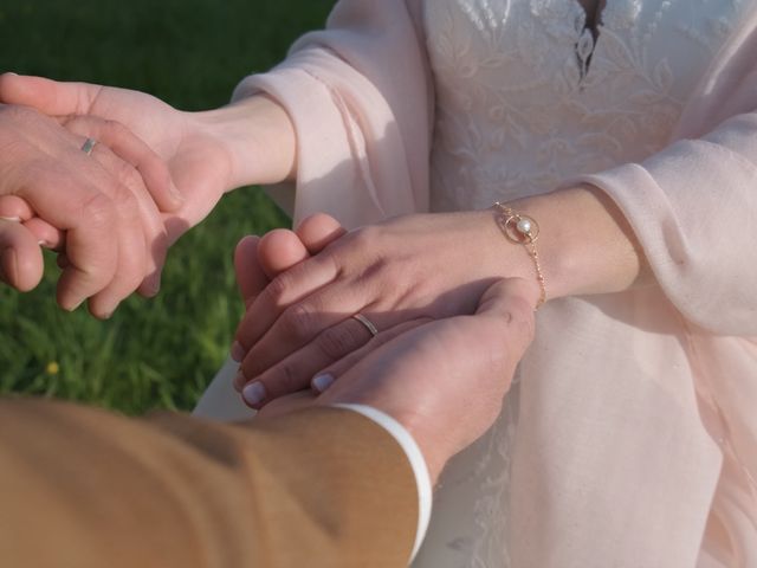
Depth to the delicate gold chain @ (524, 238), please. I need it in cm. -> 101.4 centimeters from the camera.
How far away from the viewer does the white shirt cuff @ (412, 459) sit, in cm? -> 82.3 centimeters, roughly.
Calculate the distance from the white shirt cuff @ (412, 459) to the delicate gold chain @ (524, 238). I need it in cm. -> 22.9 centimeters
